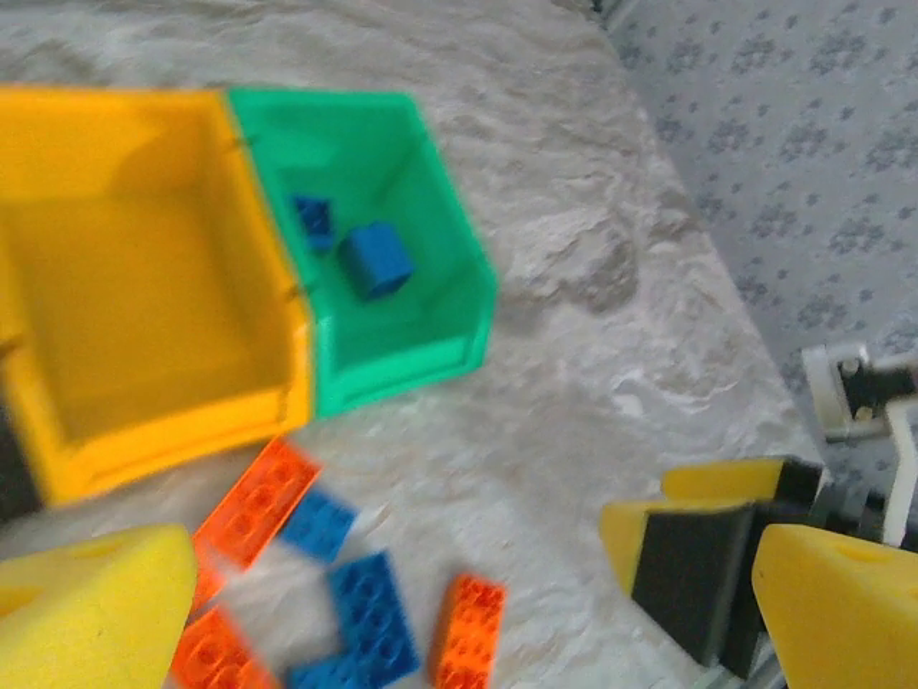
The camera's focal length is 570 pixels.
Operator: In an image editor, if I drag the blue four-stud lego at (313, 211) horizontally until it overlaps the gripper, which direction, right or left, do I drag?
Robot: Right
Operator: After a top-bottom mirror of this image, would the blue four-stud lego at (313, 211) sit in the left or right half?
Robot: Left
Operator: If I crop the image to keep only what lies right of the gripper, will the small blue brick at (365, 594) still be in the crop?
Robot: No
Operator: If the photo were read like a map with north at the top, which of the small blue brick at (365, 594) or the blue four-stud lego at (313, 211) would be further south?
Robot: The small blue brick
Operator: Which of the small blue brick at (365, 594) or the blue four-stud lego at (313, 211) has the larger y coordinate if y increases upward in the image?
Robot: The blue four-stud lego
